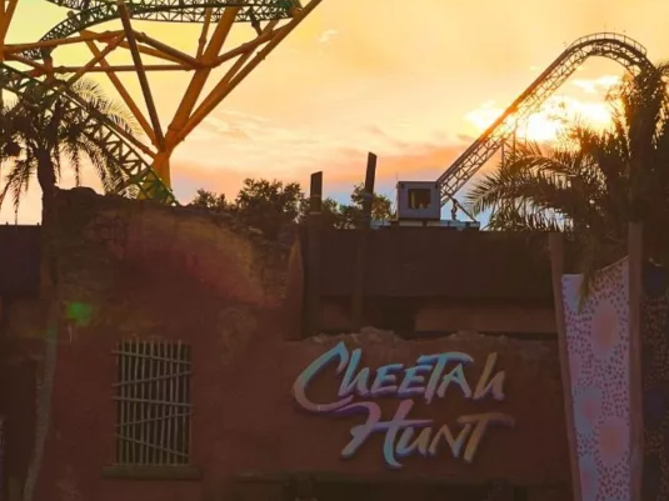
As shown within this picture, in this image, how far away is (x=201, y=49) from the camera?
48.9 metres

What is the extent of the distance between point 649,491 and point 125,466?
9.37m

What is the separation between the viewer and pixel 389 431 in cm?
2697

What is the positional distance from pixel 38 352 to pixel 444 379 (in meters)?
8.18

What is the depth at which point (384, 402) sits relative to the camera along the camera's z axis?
1065 inches

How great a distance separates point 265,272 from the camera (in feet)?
89.3

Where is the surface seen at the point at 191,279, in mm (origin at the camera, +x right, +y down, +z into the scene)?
(-2639, 533, 27290)

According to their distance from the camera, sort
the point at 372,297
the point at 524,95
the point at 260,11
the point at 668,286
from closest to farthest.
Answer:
the point at 668,286 < the point at 372,297 < the point at 260,11 < the point at 524,95

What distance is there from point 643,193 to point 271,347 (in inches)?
283

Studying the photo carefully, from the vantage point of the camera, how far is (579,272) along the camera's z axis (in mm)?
26143

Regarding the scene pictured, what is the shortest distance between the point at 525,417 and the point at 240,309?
5559 millimetres

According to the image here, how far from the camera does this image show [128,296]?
1077 inches

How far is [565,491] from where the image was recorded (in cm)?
2696

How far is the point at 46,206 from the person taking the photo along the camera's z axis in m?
27.2

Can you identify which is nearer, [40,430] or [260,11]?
[40,430]

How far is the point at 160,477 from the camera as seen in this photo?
1067 inches

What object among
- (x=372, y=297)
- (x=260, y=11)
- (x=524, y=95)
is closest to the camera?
(x=372, y=297)

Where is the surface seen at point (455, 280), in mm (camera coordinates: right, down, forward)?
(2389, 590, 29242)

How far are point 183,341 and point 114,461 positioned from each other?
2563 mm

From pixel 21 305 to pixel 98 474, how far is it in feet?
14.8

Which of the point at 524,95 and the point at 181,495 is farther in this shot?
the point at 524,95

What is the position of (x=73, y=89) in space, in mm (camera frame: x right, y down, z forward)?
(-5051, -3117, 28346)
